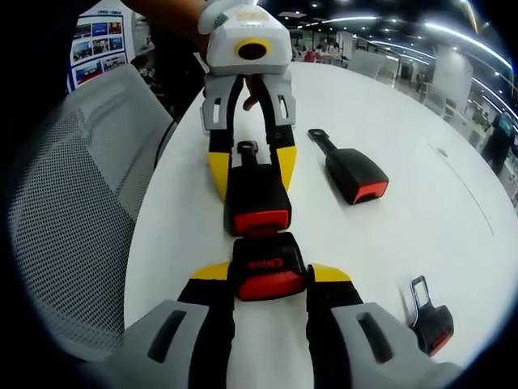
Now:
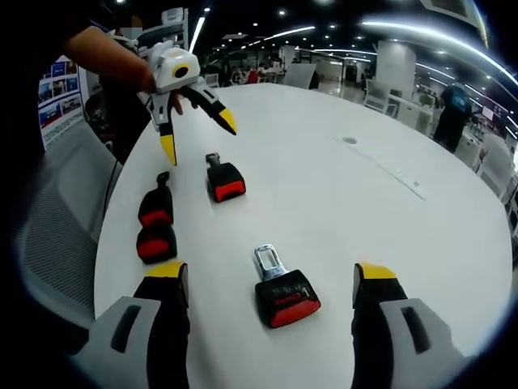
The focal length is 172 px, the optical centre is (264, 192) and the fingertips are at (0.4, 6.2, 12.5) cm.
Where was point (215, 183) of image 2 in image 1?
[355, 178]
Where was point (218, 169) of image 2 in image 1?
[351, 157]
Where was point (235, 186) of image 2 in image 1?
[379, 188]
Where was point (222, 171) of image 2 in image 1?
[358, 161]
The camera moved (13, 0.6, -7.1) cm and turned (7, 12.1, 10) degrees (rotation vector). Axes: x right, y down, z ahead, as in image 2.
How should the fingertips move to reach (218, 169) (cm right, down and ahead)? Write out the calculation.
Same point in image 1: (351, 157)
Lens distortion: too large to triangulate
Depth by eye: about 27.3 cm
Right of the camera: about -7.5 cm
Down from the camera: about -3.7 cm
Offset = (right, down, depth) - fingertips = (-7.5, -3.7, 27.3) - (0.4, 6.2, 12.5) = (-7.9, -9.9, 14.8) cm
Between the fingers? no
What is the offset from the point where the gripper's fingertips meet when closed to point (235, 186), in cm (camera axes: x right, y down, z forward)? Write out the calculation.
Same point in image 1: (379, 188)
Lens distortion: too large to triangulate
Depth by eye: about 25.2 cm
Right of the camera: about -4.4 cm
Down from the camera: about -0.8 cm
Offset = (right, down, depth) - fingertips = (-4.4, -0.8, 25.2) - (0.4, 6.2, 12.5) = (-4.8, -7.0, 12.7) cm
Between the fingers? no
